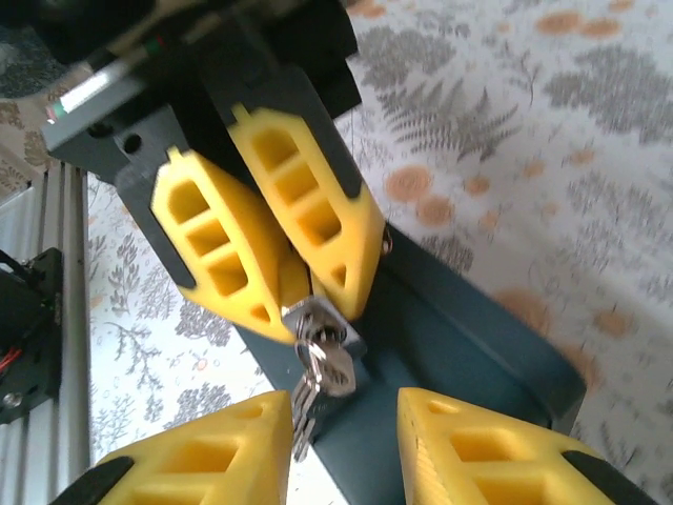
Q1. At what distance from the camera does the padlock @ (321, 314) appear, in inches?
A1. 4.5 in

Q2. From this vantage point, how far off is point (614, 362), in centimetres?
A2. 22.5 cm

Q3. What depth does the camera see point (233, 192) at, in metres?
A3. 0.123 m

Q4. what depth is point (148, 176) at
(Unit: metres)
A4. 0.114 m

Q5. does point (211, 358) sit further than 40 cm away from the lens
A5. no

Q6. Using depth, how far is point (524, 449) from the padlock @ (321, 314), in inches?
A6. 2.5 in

